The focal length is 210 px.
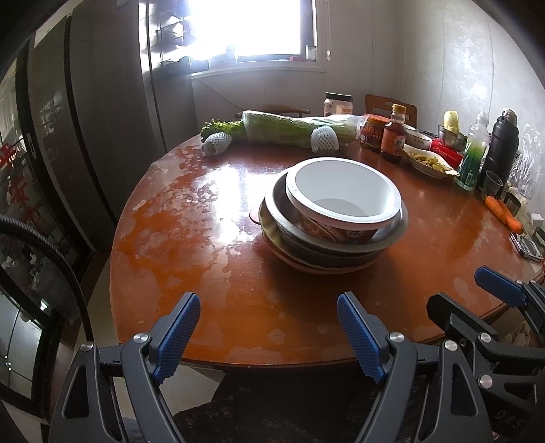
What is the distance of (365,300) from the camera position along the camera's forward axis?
187 mm

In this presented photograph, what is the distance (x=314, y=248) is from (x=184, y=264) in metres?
0.149

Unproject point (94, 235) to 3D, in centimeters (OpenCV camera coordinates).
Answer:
(-130.2, -1.6, 114.1)

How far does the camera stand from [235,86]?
1127 mm

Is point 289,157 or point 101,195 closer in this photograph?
point 289,157

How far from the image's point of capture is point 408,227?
10.41 inches

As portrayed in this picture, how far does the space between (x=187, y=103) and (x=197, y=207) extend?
3.805 ft

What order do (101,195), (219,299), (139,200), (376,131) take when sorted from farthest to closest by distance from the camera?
(101,195)
(376,131)
(139,200)
(219,299)

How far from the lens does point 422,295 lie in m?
0.183

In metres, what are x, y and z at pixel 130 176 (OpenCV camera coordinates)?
(-0.713, -0.317, 0.861)

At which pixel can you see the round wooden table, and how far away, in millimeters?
(190,258), 232 millimeters

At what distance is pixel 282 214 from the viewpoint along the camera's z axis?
18.8 centimetres

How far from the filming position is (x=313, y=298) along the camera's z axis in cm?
19.3

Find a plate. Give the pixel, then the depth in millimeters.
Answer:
(317, 268), 184 millimeters

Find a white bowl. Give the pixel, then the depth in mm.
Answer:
(342, 191), 221 mm

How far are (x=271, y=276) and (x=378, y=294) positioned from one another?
11.4 centimetres

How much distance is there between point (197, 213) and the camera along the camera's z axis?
0.294m

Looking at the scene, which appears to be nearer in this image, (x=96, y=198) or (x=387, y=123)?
(x=387, y=123)

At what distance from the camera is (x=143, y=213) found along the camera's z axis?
30.1cm

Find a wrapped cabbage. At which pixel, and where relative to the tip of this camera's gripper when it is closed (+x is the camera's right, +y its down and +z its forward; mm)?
(290,127), offset (46, -293, 308)

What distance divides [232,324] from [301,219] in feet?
0.366
